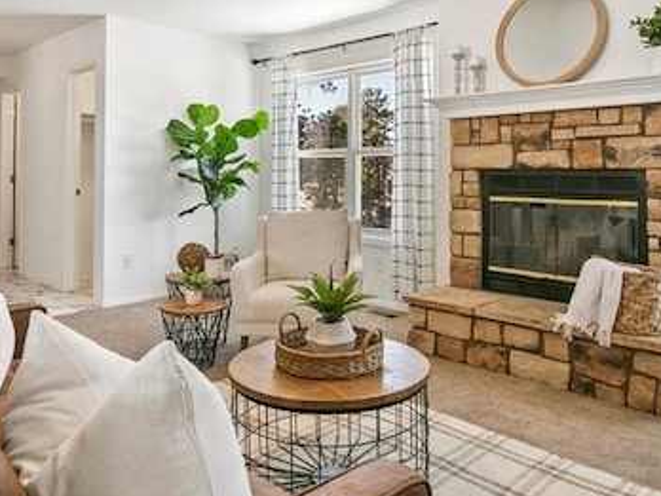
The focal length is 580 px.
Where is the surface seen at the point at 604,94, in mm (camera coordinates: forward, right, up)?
(3183, 1553, 872)

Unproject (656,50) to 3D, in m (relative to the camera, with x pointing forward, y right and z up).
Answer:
(3.03, 1.77, 1.08)

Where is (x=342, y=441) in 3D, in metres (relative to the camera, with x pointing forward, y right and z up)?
(2.56, 0.06, -0.81)

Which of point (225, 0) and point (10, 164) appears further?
point (10, 164)

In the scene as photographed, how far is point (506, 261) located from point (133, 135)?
3305 mm

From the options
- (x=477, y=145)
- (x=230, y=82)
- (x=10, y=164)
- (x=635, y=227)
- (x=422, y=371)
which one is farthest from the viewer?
(x=10, y=164)

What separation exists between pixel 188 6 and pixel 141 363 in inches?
171

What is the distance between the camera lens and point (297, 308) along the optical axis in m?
3.53

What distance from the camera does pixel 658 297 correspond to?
285cm

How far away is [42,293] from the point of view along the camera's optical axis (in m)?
5.70

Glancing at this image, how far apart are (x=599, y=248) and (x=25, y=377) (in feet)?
10.5

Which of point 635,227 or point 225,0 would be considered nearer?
point 635,227

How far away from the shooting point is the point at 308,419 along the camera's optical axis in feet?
9.30

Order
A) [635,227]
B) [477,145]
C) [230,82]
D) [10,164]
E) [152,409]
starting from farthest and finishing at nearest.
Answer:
[10,164] → [230,82] → [477,145] → [635,227] → [152,409]

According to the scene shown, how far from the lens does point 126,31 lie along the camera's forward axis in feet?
16.2

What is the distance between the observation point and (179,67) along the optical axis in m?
5.34

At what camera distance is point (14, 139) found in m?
7.06

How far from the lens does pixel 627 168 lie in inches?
126

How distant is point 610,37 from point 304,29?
9.47 feet

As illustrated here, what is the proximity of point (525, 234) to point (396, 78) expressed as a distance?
1.68m

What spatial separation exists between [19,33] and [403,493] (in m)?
6.02

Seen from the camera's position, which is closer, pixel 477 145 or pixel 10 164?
pixel 477 145

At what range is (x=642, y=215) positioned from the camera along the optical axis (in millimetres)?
3210
